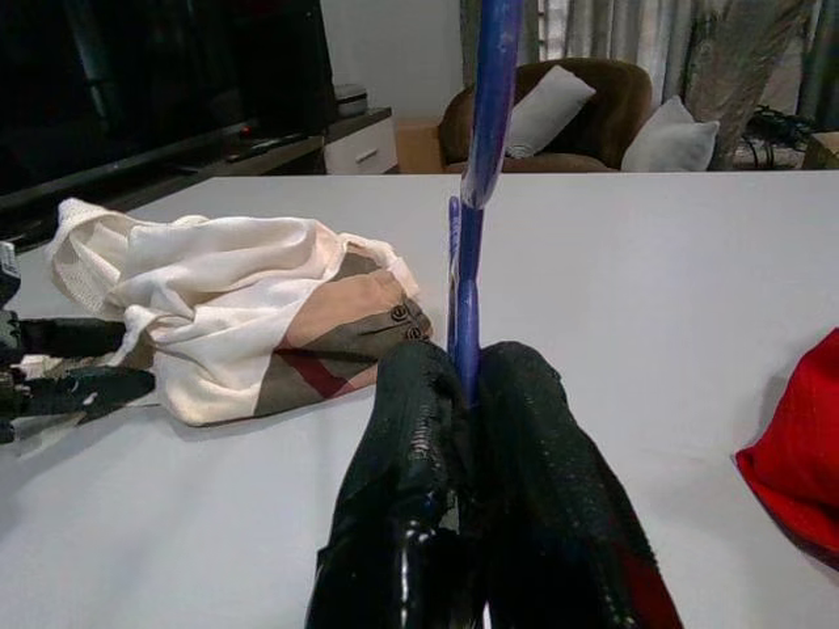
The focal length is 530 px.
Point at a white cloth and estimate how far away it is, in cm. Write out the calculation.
Position in the image: (214, 291)
Opposite edges: (219, 419), (236, 218)
Size in pixels = sqrt((236 - 219)^2 + (419 - 218)^2) = 202 px
Real size: about 12.7 cm
Depth = focal length * real size / size in pixels = 530 * 12.7 / 202 = 33.3 cm
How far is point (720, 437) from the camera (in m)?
0.259
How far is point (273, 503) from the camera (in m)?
0.259
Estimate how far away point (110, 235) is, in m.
0.382
